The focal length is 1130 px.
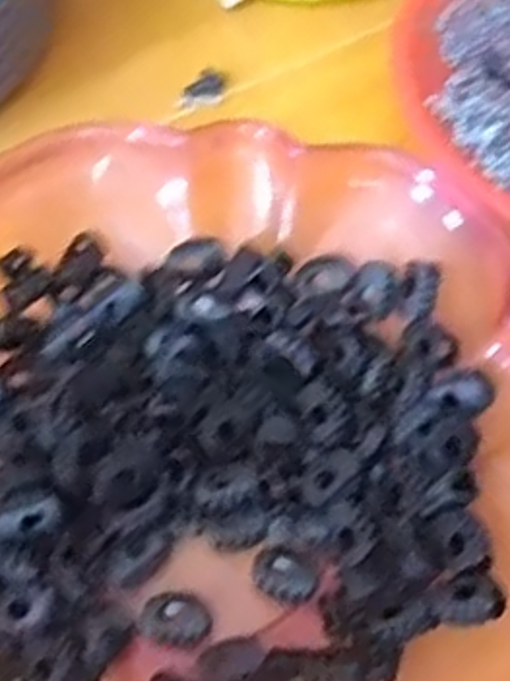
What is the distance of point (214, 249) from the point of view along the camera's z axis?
42.2 centimetres

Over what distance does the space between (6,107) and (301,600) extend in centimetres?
28.0

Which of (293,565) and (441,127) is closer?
(293,565)

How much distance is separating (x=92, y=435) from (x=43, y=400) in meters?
0.032

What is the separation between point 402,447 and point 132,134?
0.488 ft

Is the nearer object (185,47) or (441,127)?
(441,127)

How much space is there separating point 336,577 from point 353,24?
251mm

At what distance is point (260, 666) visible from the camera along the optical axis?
361 mm

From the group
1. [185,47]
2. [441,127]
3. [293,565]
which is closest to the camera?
[293,565]

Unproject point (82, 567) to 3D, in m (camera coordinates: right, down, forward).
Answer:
(-0.055, 0.073, 0.376)

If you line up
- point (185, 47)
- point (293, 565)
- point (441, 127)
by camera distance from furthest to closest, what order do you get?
1. point (185, 47)
2. point (441, 127)
3. point (293, 565)

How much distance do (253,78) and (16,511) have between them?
0.727ft

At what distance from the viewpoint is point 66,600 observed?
371mm

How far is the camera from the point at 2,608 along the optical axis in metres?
0.363

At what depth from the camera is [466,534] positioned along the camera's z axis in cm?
35.5

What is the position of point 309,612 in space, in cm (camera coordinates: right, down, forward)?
(1.8, 8.8, 37.4)

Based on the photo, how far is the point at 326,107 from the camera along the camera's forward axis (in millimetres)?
494

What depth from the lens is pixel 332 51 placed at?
49.3cm

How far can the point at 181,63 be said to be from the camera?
514mm

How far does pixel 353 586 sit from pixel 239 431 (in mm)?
64

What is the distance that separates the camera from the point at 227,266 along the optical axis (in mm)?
424

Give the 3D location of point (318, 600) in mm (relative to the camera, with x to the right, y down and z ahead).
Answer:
(21, 83, 370)

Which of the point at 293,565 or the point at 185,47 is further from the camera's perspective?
the point at 185,47
